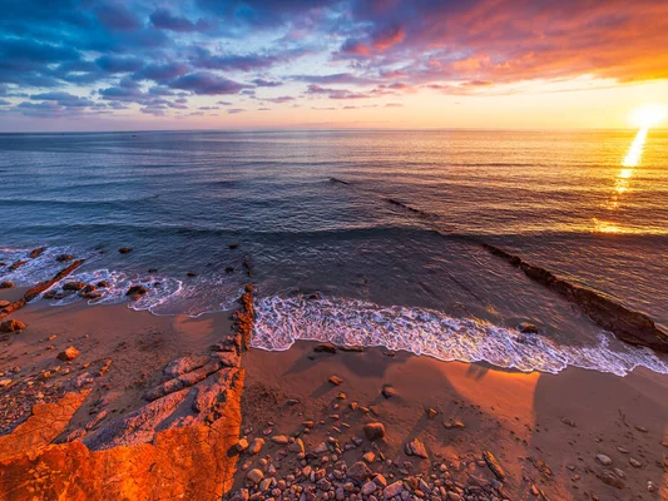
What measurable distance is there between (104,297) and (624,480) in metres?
24.8

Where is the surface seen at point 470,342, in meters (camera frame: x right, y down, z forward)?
(6.81, 4.62, 15.35)

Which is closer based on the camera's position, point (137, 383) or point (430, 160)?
point (137, 383)

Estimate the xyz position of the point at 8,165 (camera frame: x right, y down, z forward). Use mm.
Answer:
(-83798, -21753, 72270)

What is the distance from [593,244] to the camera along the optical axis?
27.6 meters

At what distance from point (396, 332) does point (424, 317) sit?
2435mm

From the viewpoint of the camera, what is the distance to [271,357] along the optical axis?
13.6 meters

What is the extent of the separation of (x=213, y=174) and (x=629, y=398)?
6614 cm

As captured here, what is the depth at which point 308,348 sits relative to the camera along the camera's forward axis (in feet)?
47.1

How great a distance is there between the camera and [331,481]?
800 centimetres

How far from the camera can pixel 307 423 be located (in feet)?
32.6

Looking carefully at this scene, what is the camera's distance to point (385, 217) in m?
35.1

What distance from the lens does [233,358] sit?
512 inches

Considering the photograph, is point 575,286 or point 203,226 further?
point 203,226

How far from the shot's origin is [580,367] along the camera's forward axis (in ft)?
45.9

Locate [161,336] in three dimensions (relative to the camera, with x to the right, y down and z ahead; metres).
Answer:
(-8.79, 4.34, 14.65)

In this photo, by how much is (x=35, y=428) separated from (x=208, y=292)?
1084 centimetres

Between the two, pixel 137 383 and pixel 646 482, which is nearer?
pixel 646 482

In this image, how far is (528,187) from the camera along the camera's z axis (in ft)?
162

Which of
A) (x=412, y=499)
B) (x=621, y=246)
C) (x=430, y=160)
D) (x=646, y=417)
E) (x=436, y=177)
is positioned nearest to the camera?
(x=412, y=499)

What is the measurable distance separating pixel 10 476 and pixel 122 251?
23594mm

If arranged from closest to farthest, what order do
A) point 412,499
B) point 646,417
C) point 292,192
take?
point 412,499 → point 646,417 → point 292,192

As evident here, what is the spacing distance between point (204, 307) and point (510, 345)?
660 inches
